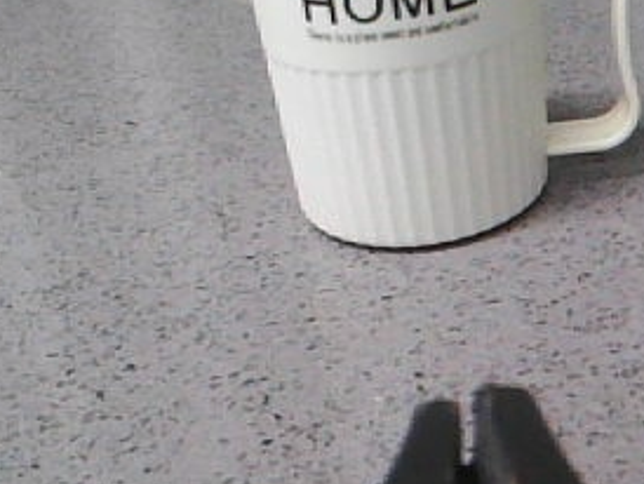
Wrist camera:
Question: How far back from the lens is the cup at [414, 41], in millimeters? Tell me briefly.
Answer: In this image, the depth of the cup at [414, 41] is roughly 280 mm.

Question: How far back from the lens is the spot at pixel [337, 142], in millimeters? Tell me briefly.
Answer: In this image, the depth of the spot at pixel [337, 142] is roughly 303 mm.

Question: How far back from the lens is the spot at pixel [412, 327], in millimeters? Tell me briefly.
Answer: In this image, the depth of the spot at pixel [412, 327] is roughly 280 mm.

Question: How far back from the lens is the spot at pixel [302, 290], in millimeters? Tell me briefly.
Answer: In this image, the depth of the spot at pixel [302, 290] is roughly 306 mm.

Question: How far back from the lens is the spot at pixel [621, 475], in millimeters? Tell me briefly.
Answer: In this image, the depth of the spot at pixel [621, 475] is roughly 220 mm.

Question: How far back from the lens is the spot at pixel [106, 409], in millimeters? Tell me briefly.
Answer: In this image, the depth of the spot at pixel [106, 409] is roughly 274 mm.

